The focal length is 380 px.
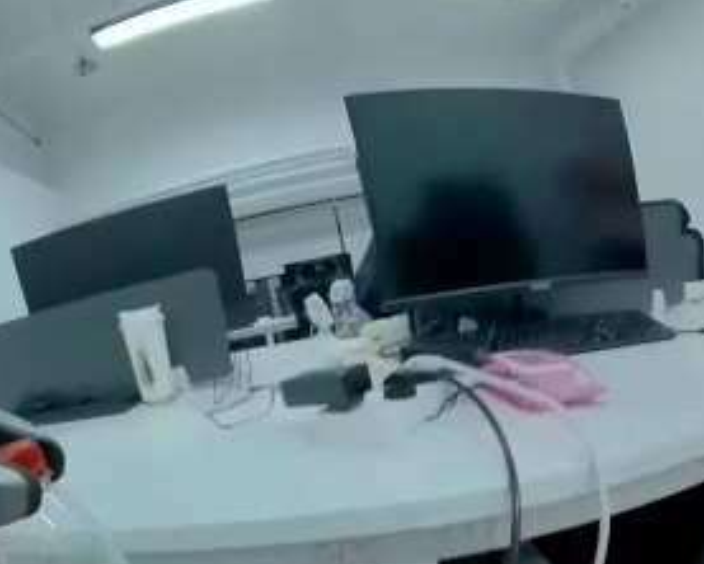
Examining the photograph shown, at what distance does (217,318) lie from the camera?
30.32 inches

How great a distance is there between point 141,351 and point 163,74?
355.8 centimetres

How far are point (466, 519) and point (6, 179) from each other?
346.3cm

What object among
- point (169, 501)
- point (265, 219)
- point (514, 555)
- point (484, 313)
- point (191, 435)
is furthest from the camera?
point (265, 219)

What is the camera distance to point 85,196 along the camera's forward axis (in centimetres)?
304.8

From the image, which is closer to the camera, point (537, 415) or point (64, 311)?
point (537, 415)

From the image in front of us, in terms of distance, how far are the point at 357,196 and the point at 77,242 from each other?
3.426 metres

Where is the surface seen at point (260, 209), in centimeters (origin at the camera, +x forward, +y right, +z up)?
(370.4, -82.4, 70.6)

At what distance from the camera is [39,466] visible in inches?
4.33

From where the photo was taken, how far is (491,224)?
74.0 centimetres

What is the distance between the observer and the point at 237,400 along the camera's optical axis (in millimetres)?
612

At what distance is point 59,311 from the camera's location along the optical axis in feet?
2.274

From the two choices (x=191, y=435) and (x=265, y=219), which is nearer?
(x=191, y=435)

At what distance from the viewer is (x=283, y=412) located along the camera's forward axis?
0.509 meters

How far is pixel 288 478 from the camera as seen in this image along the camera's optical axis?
29.9cm

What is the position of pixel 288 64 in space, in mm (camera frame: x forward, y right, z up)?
(3507, -439, 1979)

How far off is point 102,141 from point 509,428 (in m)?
3.912

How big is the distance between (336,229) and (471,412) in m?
3.682

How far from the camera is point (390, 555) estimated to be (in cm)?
26.5

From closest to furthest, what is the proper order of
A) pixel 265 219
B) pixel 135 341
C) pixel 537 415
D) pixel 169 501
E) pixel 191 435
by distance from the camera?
pixel 169 501 < pixel 537 415 < pixel 191 435 < pixel 135 341 < pixel 265 219

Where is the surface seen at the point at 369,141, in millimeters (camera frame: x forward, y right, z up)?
(693, 37, 236)

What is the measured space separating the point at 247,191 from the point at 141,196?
0.946 metres

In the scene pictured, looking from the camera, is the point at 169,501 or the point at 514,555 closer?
the point at 514,555
